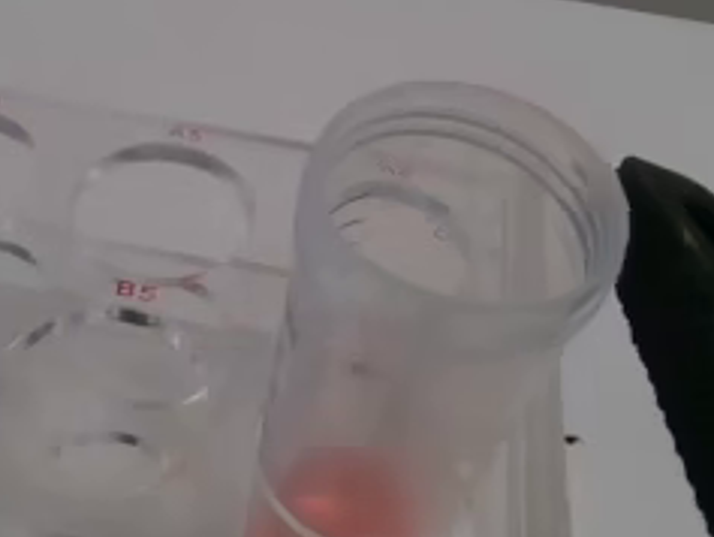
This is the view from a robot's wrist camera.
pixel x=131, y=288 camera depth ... 0.151 m
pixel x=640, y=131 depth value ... 0.303 m
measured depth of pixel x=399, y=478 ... 0.128 m
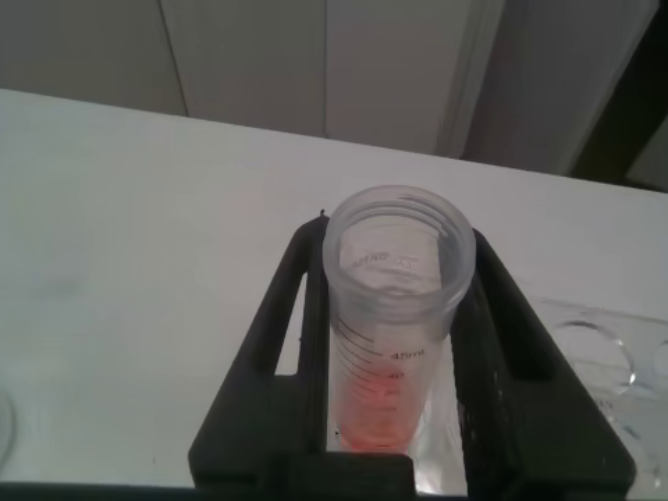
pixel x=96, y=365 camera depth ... 0.220 m
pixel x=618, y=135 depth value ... 1.364 m
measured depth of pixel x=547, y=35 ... 0.821 m
